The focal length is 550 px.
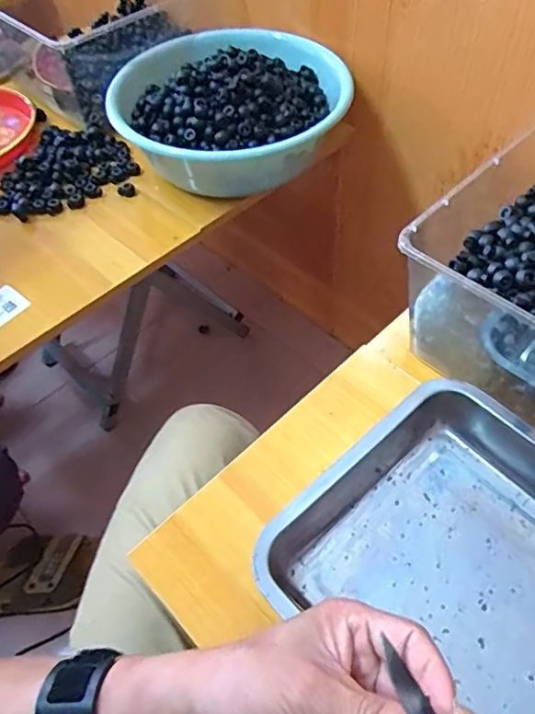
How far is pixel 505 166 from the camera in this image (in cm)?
62.4

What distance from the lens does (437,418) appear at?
489 millimetres

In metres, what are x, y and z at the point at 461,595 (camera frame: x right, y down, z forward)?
(0.144, 0.178, 0.411)

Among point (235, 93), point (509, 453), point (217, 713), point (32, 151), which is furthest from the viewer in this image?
point (32, 151)

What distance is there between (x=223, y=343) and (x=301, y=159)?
2.020 feet

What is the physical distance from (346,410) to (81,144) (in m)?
0.543

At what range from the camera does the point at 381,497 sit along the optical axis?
0.459m

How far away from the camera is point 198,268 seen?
117.5cm

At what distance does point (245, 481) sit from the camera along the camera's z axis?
1.595ft

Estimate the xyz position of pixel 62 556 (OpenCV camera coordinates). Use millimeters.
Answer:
(-320, 312, 864)

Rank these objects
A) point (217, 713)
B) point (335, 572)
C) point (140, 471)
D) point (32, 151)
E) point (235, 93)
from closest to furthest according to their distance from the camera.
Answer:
point (217, 713) → point (335, 572) → point (140, 471) → point (235, 93) → point (32, 151)

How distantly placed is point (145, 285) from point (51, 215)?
217mm

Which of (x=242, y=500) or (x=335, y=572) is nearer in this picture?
(x=335, y=572)

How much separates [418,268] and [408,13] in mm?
357

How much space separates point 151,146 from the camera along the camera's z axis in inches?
26.38

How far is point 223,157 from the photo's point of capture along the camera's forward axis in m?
0.630

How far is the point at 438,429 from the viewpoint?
490 mm

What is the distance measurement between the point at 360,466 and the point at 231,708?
21.5cm

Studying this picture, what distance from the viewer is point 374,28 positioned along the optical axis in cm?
67.0

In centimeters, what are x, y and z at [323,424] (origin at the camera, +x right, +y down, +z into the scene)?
(5.1, 6.2, 51.0)

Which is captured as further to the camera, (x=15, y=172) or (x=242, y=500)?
(x=15, y=172)

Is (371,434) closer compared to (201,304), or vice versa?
(371,434)
